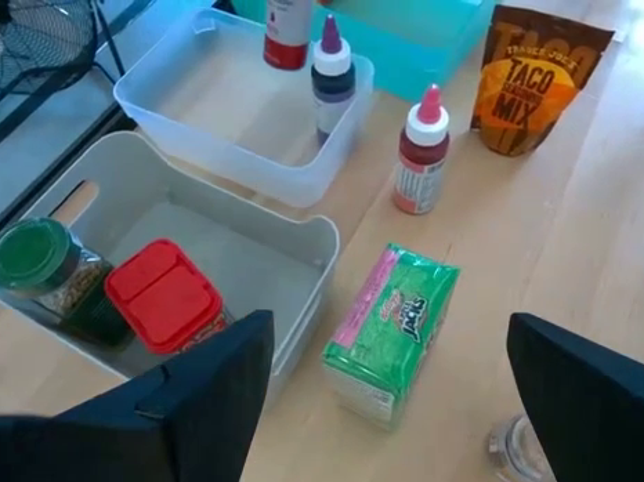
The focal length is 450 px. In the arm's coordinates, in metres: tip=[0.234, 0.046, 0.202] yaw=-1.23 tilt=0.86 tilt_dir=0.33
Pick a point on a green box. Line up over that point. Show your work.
Green box: at (390, 325)
Where the gripper would land: (363, 440)
Gap right in the picture ≈ 0.010 m
Gap up in the picture ≈ 0.034 m
Picture right, in the arm's axes = (cos(yaw), sin(yaw)) = (cos(-1.23), sin(-1.23)) = (0.334, -0.942)
Picture up, in the arm's axes = (-sin(yaw), cos(yaw)) = (0.942, 0.334)
Move = gap right × picture right + gap up × picture up = 0.010 × (0.334, -0.942) + 0.034 × (0.942, 0.334) = (0.035, 0.002) m
New position = tip + move = (0.234, 0.046) + (0.035, 0.002) = (0.269, 0.048) m
Distance to move = √(0.035² + 0.002²) = 0.035 m
Lined up to begin with (within 0.02 m)? 0.035 ≥ 0.02, so no
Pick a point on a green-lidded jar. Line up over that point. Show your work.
Green-lidded jar: at (33, 263)
Where the gripper would land: (363, 440)
Gap right in the picture ≈ -0.175 m
Gap up in the picture ≈ 0.074 m
Picture right, in the arm's axes = (cos(yaw), sin(yaw)) = (cos(-1.23), sin(-1.23)) = (0.334, -0.942)
Picture up, in the arm's axes = (-sin(yaw), cos(yaw)) = (0.942, 0.334)
Move = gap right × picture right + gap up × picture up = -0.175 × (0.334, -0.942) + 0.074 × (0.942, 0.334) = (0.011, 0.190) m
New position = tip + move = (0.234, 0.046) + (0.011, 0.190) = (0.245, 0.236) m
Distance to move = √(0.011² + 0.190²) = 0.190 m
Lined up to begin with (within 0.02 m)? 0.190 ≥ 0.02, so no
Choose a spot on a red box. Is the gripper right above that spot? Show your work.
Red box: at (165, 294)
Where the gripper would land: (363, 440)
Gap right in the picture ≈ -0.113 m
Gap up in the picture ≈ 0.068 m
Picture right, in the arm's axes = (cos(yaw), sin(yaw)) = (cos(-1.23), sin(-1.23)) = (0.334, -0.942)
Picture up, in the arm's axes = (-sin(yaw), cos(yaw)) = (0.942, 0.334)
Move = gap right × picture right + gap up × picture up = -0.113 × (0.334, -0.942) + 0.068 × (0.942, 0.334) = (0.026, 0.129) m
New position = tip + move = (0.234, 0.046) + (0.026, 0.129) = (0.260, 0.175) m
Distance to move = √(0.026² + 0.129²) = 0.132 m
Lined up (within 0.02 m)? 0.132 ≥ 0.02, so no
